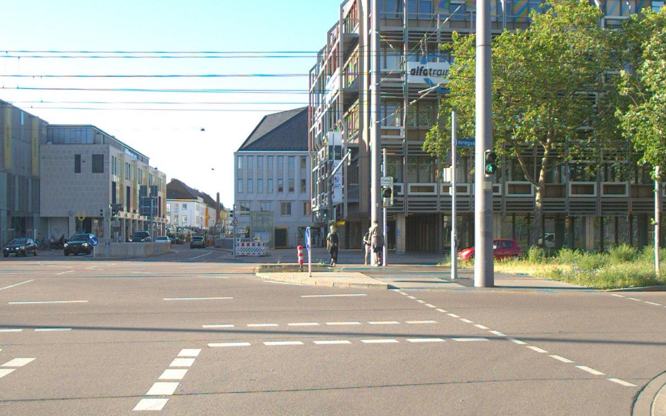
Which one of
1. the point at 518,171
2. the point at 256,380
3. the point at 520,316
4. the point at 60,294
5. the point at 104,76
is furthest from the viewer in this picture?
the point at 518,171

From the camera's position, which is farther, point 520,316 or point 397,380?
point 520,316

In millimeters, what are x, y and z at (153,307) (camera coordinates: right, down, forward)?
(-3355, 1765, 13602)

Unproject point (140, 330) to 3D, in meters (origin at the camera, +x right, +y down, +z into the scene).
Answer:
(-2.83, 1.73, 10.75)

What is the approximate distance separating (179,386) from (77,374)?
4.15ft

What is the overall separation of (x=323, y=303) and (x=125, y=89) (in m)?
11.6

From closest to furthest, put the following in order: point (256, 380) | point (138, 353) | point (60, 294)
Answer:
point (256, 380) < point (138, 353) < point (60, 294)

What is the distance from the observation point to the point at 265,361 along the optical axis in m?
8.48

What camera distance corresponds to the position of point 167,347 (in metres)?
9.41

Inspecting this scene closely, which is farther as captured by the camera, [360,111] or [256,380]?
[360,111]

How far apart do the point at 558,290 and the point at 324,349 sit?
9805 mm

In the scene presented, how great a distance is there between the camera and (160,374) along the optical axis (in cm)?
758

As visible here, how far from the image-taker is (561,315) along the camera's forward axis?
522 inches

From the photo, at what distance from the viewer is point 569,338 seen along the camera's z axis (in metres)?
10.7

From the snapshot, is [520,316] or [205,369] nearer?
[205,369]

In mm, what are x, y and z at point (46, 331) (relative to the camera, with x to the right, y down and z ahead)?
(-4149, 1709, 10503)

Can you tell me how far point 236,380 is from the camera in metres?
7.47

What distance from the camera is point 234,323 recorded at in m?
11.6

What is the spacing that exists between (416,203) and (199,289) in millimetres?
40345

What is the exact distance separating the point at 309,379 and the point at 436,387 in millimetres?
1302

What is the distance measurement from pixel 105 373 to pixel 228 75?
19.7 meters

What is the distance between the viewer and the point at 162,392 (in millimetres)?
6869

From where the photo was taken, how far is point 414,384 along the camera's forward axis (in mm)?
7460
